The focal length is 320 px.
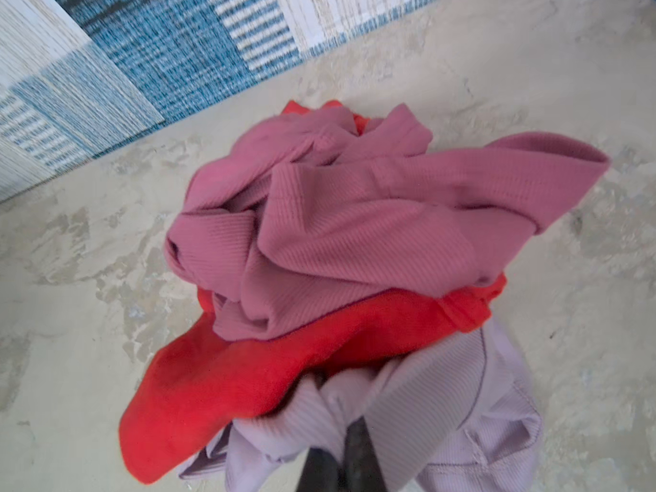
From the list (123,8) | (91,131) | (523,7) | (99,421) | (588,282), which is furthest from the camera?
(91,131)

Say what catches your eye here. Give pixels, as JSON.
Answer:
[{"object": "red cloth", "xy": [258, 380]}]

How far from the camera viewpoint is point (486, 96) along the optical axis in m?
0.295

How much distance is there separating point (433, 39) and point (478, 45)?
49 millimetres

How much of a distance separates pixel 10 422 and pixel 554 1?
0.665m

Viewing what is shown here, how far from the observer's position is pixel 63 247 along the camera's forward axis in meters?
0.417

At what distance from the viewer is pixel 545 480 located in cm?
17.8

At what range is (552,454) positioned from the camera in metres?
0.181

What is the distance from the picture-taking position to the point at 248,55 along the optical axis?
42.0cm

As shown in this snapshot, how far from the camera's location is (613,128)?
243 mm

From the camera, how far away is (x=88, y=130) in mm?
467

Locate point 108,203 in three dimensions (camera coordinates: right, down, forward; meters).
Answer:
(-0.278, -0.050, 0.422)

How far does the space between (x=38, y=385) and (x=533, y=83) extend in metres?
0.551

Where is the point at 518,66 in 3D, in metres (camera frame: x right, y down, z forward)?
(0.178, -0.156, 0.295)

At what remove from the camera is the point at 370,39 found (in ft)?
1.244

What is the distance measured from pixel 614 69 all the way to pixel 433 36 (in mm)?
167

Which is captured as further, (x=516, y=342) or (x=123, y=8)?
(x=123, y=8)

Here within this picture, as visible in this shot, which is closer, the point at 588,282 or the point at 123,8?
the point at 588,282
